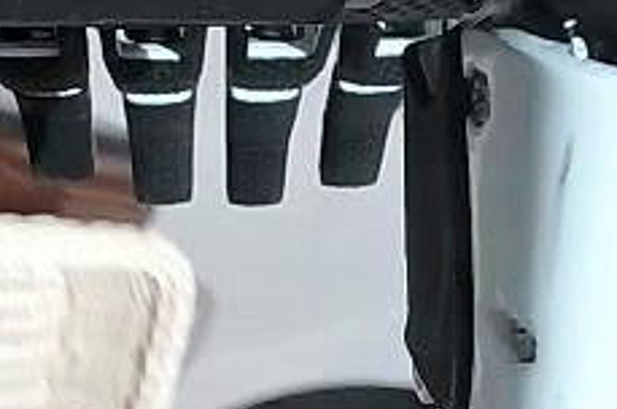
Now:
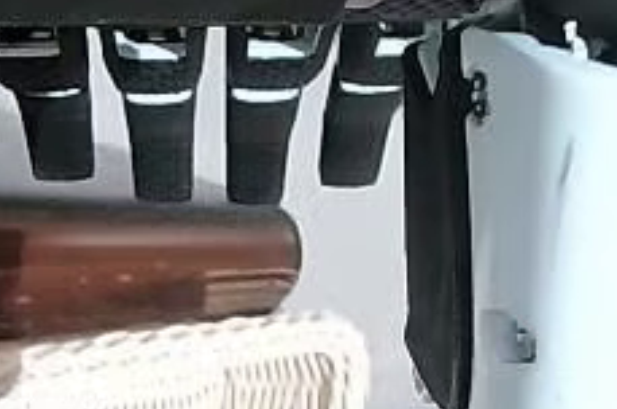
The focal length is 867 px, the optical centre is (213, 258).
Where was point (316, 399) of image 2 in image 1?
[145, 323]
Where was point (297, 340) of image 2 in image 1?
[120, 254]
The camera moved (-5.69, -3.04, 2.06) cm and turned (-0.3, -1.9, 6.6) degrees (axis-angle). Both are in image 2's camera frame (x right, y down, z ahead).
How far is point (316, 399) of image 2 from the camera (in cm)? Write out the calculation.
Same point in image 1: (145, 323)
Lens distortion: small
With the camera's turn undone = (145, 323) rotated by (0.3, 1.9, -6.6) degrees = (181, 324)
Parallax in x = 181 - 316 = -135 px
Pixels from centre = 181 - 213 = -32 px
Depth = (focal length × move right - pixels from centre × move ahead) / parallax = (867 × (-5.69) - (-32) × 2.06) / (-135) = (-4933.23 - (-65.92)) / (-135) = -4867.31 / (-135) = 36.1 cm
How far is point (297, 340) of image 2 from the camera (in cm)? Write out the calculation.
Same point in image 1: (120, 254)
Lens distortion: small
With the camera's turn undone = (120, 254) rotated by (0.3, 1.9, -6.6) degrees = (149, 259)
Parallax in x = 149 - 297 = -148 px
Pixels from centre = 149 - 213 = -64 px
Depth = (focal length × move right - pixels from centre × move ahead) / parallax = (867 × (-5.69) - (-64) × 2.06) / (-148) = (-4933.23 - (-131.84)) / (-148) = -4801.39 / (-148) = 32.4 cm
